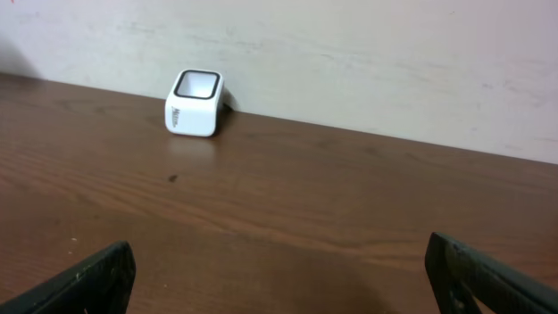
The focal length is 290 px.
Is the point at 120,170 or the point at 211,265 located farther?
the point at 120,170

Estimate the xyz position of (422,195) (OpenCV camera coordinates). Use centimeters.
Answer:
(20.7, 5.6, 42.0)

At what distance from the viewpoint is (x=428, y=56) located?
1.617ft

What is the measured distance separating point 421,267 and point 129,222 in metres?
0.320

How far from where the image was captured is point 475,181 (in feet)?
1.529

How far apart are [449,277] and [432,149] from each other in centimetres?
52.8

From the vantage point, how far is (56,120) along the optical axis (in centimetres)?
49.7

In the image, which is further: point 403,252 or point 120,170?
point 120,170

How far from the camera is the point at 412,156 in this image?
1.703 ft

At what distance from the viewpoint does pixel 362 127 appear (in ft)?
1.888

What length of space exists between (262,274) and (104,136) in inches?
14.37

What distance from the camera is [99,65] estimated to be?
616 mm

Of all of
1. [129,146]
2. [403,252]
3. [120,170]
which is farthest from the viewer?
[129,146]

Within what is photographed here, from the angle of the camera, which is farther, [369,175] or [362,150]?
[362,150]

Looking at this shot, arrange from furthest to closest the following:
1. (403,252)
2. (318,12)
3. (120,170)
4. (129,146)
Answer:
(318,12) > (129,146) > (120,170) > (403,252)

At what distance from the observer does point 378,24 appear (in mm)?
484

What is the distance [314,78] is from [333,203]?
26.5 cm

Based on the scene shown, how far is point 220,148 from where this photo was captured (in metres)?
0.473

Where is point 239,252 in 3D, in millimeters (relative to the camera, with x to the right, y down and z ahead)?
(-41, 99, 298)

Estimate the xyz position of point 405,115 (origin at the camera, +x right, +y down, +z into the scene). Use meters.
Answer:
(0.239, -0.078, 0.549)

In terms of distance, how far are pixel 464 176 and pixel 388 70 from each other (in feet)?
0.717

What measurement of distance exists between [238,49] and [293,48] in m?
0.104

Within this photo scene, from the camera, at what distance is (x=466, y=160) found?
52.7cm
